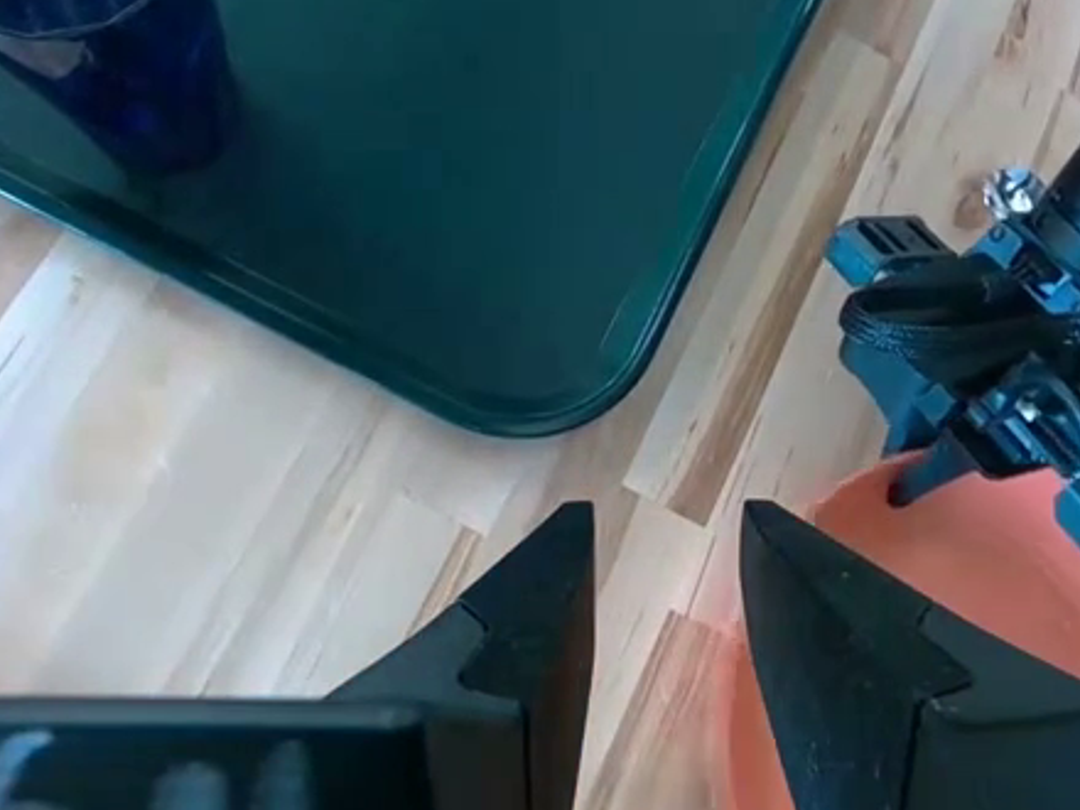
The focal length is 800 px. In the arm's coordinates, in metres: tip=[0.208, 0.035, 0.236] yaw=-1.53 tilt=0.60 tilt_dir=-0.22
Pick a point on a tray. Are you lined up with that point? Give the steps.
Tray: pixel (447, 212)
Spot straight below the gripper: (531, 572)
Gap right in the picture: about -0.042 m
Gap up in the picture: about 0.166 m
Picture right, in the arm's axes = (cos(yaw), sin(yaw)) = (cos(-1.53), sin(-1.53)) = (0.041, -0.999)
Picture up, in the arm's axes = (-sin(yaw), cos(yaw)) = (0.999, 0.041)
Move = gap right * picture right + gap up * picture up = -0.042 * (0.041, -0.999) + 0.166 * (0.999, 0.041) = (0.164, 0.049) m
Target = tip + move = (0.208, 0.035) + (0.164, 0.049) = (0.372, 0.084) m
Distance to move = sqrt(0.164^2 + 0.049^2) = 0.171 m
Lined up (within 0.02 m)? 0.171 >= 0.02, so no
